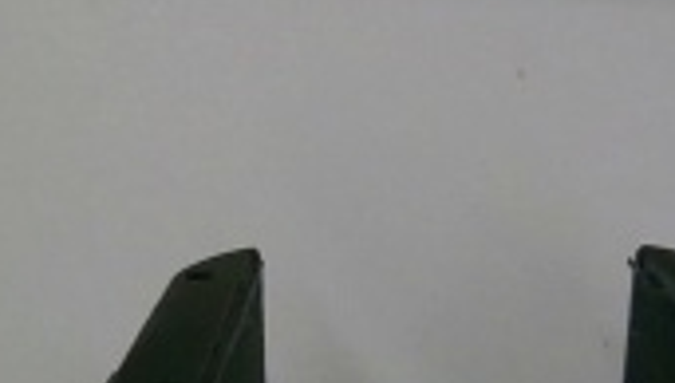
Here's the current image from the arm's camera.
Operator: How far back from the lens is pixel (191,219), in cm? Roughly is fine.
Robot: 17 centimeters
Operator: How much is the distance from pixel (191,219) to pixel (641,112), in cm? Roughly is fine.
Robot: 10 centimeters
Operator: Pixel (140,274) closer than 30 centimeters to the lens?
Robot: Yes
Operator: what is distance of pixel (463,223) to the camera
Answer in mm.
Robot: 167 millimeters
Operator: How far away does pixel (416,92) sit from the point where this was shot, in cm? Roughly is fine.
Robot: 19 centimeters
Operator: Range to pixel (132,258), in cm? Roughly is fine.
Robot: 16 centimeters
